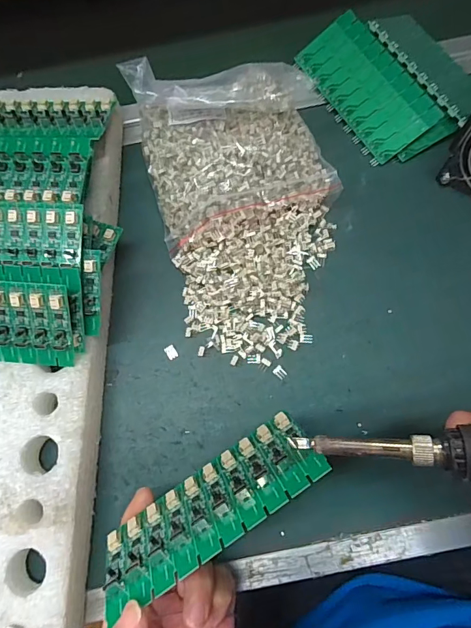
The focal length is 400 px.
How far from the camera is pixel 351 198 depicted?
358mm

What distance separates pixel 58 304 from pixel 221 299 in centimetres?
12.3

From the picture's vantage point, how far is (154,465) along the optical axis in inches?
12.06

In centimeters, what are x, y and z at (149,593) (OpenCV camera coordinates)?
(-4.4, 14.3, 20.7)

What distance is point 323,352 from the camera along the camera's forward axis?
32.2 cm

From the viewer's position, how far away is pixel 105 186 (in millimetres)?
339

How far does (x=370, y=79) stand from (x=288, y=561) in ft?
1.33

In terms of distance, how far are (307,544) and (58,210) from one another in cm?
29.4

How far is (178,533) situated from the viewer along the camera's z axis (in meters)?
0.23

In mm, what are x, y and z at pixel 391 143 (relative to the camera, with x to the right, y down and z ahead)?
(140, -153, 360)

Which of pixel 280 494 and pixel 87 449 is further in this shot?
pixel 87 449

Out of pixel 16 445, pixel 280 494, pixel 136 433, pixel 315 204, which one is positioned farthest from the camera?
pixel 315 204

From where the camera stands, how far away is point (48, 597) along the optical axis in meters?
0.25

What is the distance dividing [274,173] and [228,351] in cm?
15.6

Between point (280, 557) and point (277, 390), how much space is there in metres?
0.11

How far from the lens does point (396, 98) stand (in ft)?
1.18

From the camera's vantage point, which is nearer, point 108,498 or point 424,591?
point 108,498

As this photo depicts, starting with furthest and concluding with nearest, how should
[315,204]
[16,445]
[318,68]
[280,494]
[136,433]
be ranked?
[318,68] > [315,204] > [136,433] > [16,445] > [280,494]

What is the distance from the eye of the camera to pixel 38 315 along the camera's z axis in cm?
28.0

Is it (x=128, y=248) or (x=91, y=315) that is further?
(x=128, y=248)

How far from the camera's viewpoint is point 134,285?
1.134 ft

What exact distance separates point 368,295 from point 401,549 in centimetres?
18.6

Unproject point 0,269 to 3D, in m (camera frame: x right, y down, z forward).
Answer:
(-0.167, -0.032, 0.285)
